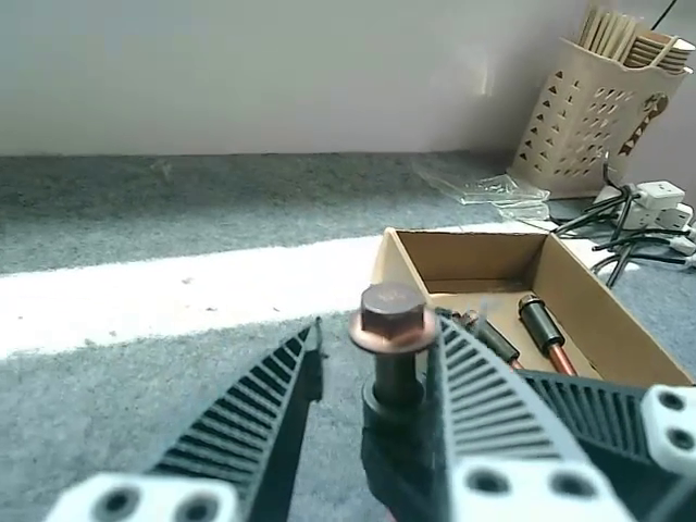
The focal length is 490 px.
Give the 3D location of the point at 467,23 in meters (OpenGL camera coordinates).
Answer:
(0.124, 0.246, -0.510)

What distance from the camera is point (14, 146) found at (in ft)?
1.291

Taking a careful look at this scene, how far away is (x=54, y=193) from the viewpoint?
0.372m

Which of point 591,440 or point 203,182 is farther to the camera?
point 203,182

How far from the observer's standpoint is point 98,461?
8.83 inches

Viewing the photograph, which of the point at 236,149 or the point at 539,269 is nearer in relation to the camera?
the point at 539,269

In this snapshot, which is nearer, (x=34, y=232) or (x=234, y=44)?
(x=34, y=232)

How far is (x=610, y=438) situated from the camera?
0.372 ft

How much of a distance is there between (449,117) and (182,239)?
36.2 cm

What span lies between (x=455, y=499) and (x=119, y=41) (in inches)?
16.45

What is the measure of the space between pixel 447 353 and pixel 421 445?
2.6 cm

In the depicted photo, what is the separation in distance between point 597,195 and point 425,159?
0.222 m

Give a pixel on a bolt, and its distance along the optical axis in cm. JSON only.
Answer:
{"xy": [390, 315], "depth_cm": 10.5}

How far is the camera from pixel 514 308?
1.276ft

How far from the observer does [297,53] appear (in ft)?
1.476

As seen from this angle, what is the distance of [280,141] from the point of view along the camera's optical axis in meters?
0.501

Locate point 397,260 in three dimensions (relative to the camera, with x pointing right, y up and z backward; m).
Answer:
(0.033, 0.000, -0.325)

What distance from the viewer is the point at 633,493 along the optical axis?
0.106 m
